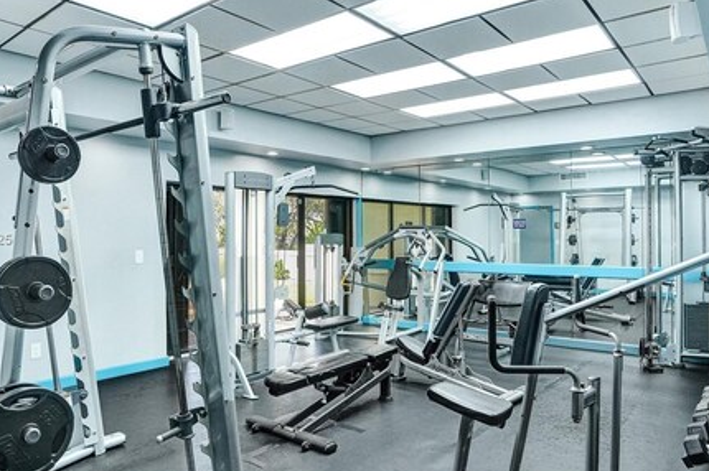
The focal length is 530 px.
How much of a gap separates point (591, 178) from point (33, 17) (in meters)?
7.24

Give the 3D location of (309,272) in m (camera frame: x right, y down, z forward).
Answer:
(-0.62, 0.50, 7.20)

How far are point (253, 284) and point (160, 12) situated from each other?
348 cm

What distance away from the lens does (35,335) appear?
4.28 m

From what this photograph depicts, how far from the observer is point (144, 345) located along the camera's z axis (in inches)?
204

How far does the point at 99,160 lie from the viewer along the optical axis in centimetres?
484

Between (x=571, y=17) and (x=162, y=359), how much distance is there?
15.2 ft

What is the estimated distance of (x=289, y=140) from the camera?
620 centimetres

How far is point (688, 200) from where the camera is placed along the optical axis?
7.43 m

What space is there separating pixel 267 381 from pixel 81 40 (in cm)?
224

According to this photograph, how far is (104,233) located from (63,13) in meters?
2.24

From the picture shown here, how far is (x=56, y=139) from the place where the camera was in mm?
1649

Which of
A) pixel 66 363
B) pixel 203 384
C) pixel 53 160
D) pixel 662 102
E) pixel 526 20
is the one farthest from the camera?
pixel 662 102

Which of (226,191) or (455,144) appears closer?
(226,191)

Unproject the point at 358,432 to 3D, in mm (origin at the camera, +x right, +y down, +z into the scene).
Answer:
(23, 1301, 3509)

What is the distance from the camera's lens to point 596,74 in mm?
4646

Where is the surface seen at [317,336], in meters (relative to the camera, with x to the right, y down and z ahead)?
(-0.47, 1.26, 6.59)

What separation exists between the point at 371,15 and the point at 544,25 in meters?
1.15

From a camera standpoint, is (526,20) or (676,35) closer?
(676,35)

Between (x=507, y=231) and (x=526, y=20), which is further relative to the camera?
(x=507, y=231)

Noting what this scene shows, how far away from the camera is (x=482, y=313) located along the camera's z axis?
6855 millimetres

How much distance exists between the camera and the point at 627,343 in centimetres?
634

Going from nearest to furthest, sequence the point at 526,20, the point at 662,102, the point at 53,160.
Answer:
1. the point at 53,160
2. the point at 526,20
3. the point at 662,102
